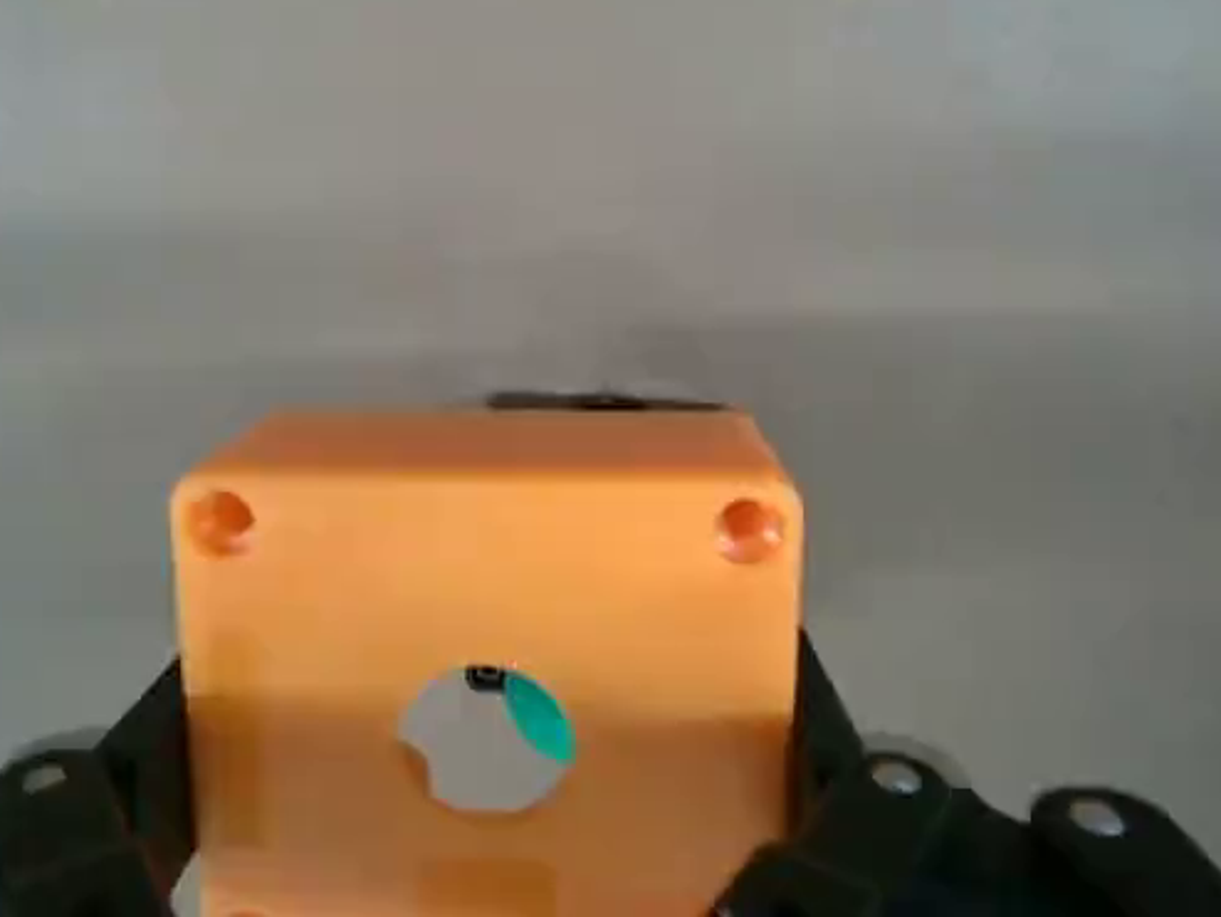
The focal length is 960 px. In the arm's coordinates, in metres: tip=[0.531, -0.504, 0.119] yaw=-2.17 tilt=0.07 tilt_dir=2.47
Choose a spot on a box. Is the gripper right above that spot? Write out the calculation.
Box: at (480, 584)
Where the gripper would land: (509, 648)
Error right in the picture: about 0.000 m
Error up in the picture: about 0.029 m
Picture right, in the arm's axes = (cos(yaw), sin(yaw)) = (cos(-2.17), sin(-2.17)) = (-0.564, -0.826)
Picture up, in the arm's axes = (-sin(yaw), cos(yaw)) = (0.826, -0.564)
Move = error right * picture right + error up * picture up = 0.000 * (-0.564, -0.826) + 0.029 * (0.826, -0.564) = (0.024, -0.016) m
New position = tip + move = (0.531, -0.504) + (0.024, -0.016) = (0.555, -0.520) m
Length of the move = sqrt(0.024^2 + (-0.016)^2) = 0.029 m
Lined up (within 0.02 m)? 0.029 >= 0.02, so no
